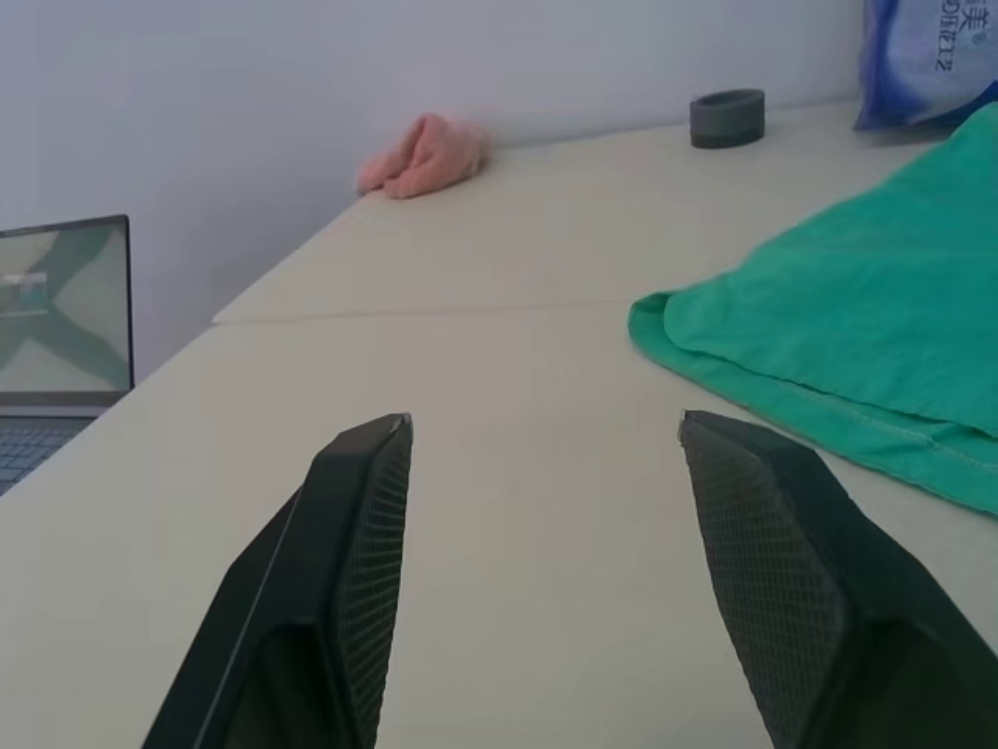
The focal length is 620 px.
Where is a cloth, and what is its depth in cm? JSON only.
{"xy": [442, 152], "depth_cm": 59.7}
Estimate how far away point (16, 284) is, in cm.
74.3
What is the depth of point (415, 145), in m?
0.611
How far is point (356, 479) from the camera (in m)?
0.073
